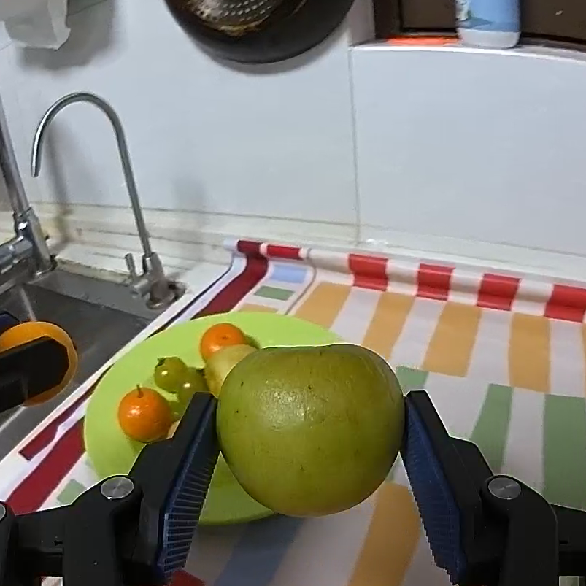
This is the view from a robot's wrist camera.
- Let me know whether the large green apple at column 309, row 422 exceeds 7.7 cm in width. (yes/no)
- No.
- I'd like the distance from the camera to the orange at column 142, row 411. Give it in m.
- Roughly 0.293 m from the viewpoint.
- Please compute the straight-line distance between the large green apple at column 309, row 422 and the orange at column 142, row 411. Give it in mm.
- Around 237 mm, point to point.
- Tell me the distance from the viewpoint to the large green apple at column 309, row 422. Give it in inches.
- Looks like 3.8 in.
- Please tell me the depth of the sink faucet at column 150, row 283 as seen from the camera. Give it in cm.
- 49.8 cm.
